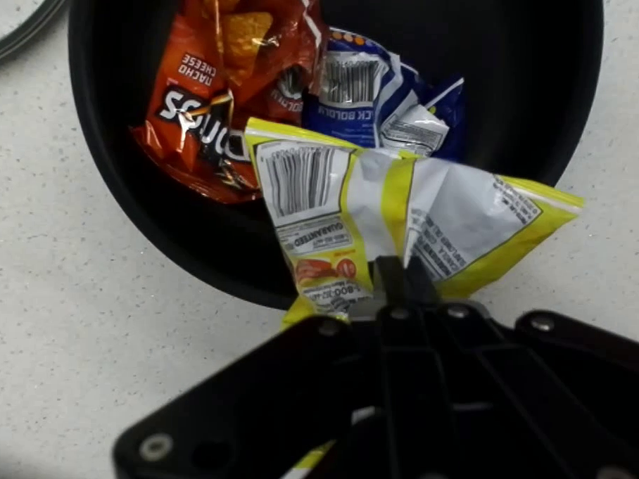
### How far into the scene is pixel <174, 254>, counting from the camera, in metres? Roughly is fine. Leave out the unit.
0.30

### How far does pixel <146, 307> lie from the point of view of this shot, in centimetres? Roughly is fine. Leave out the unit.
39

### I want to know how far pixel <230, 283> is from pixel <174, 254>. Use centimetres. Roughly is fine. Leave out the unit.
4

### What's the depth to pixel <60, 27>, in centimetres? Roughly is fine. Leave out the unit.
30

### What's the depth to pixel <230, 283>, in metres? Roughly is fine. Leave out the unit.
0.31

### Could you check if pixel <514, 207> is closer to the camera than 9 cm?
No.

